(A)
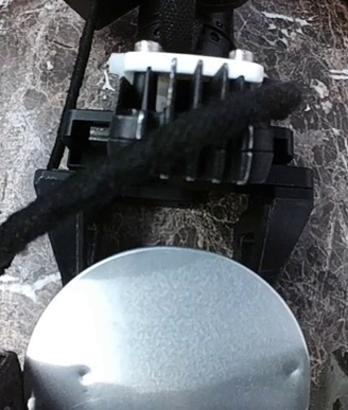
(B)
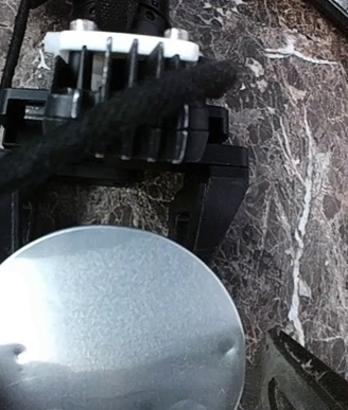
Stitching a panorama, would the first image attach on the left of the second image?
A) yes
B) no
A
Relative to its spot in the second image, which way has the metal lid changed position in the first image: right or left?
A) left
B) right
B
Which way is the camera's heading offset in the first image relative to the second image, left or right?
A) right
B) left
B
